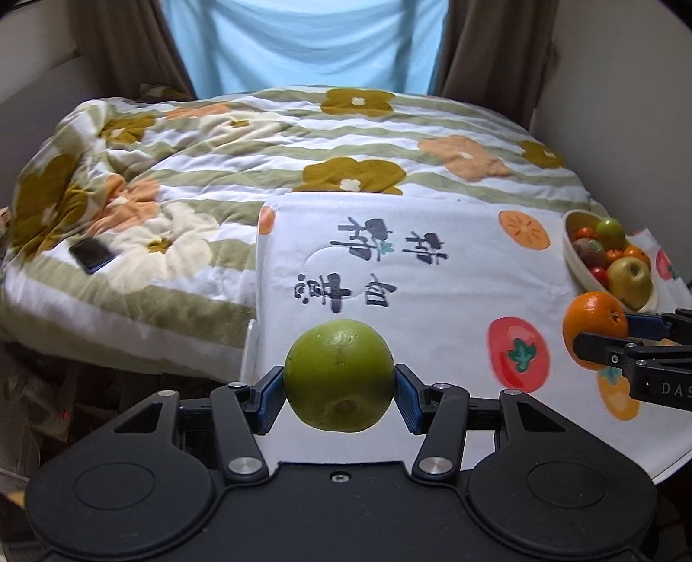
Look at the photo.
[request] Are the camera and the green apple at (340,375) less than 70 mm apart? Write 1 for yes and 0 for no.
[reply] 0
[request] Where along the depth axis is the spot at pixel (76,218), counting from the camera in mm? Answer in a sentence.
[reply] I'd estimate 577 mm.
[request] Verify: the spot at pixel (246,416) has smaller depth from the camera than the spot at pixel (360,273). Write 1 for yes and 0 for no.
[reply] 1
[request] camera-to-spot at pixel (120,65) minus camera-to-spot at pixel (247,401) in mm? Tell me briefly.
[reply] By about 818 mm.
